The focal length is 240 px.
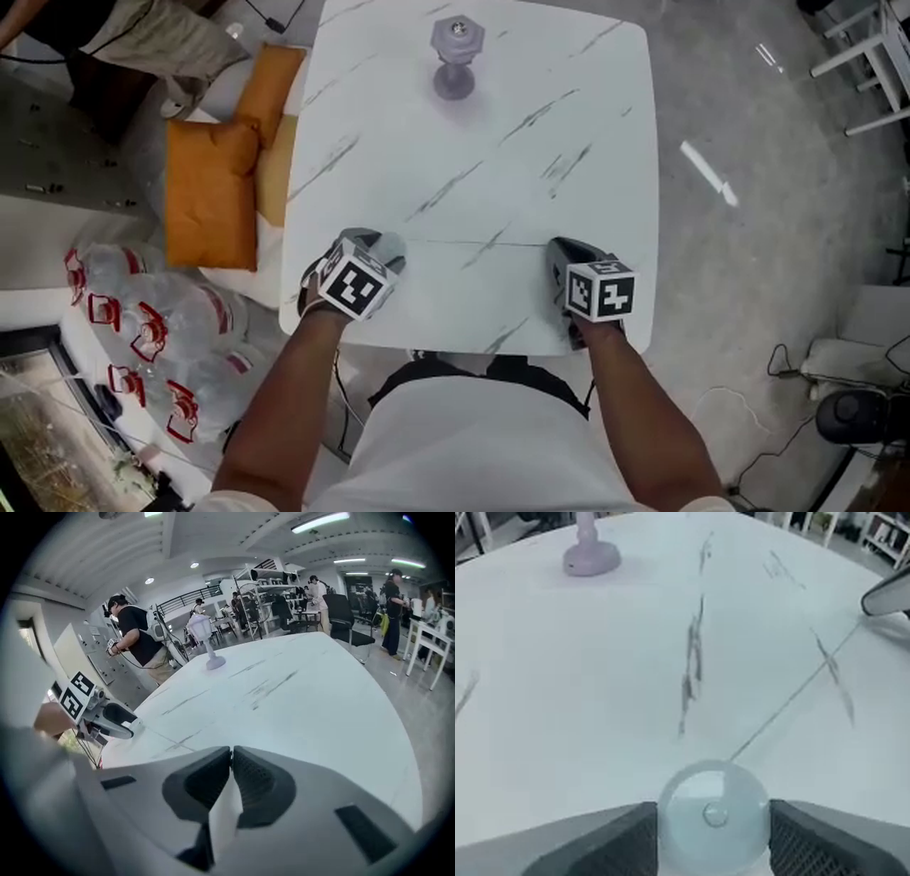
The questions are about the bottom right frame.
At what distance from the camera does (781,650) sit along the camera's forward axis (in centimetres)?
20.2

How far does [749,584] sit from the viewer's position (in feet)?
0.902

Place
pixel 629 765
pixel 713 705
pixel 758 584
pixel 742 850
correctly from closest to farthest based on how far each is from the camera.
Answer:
1. pixel 742 850
2. pixel 629 765
3. pixel 713 705
4. pixel 758 584

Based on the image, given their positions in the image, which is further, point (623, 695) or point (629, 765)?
point (623, 695)

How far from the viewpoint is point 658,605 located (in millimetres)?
238

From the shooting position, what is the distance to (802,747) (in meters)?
0.145

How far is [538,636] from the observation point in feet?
0.680

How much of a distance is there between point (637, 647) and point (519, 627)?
4.99 inches

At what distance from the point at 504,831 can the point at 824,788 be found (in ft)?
0.604

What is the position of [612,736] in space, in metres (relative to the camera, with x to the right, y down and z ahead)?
(-0.043, 0.026, 0.150)

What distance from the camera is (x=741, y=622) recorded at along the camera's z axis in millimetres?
224

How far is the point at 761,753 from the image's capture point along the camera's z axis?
143mm

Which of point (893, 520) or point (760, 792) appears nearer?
point (760, 792)

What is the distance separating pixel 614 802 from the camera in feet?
0.409

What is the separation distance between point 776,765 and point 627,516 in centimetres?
55.7

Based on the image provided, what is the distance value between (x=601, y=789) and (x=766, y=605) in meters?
0.235

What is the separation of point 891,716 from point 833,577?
0.259m

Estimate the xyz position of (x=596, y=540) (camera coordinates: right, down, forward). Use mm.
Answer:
(-110, -189, 267)

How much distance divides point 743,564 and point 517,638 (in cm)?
29.2

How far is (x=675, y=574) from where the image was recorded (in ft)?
0.923

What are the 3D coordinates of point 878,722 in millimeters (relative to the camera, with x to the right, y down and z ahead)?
(151, 24, 155)

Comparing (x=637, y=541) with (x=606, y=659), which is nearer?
(x=606, y=659)

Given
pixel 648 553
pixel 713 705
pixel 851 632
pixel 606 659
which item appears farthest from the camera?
pixel 648 553
